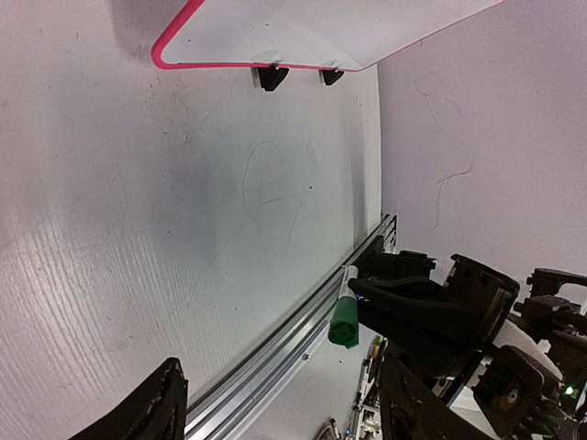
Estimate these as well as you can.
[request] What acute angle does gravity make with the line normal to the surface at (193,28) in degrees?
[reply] 68 degrees
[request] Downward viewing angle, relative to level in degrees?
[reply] 31 degrees
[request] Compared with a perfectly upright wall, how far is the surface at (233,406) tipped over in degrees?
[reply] 89 degrees
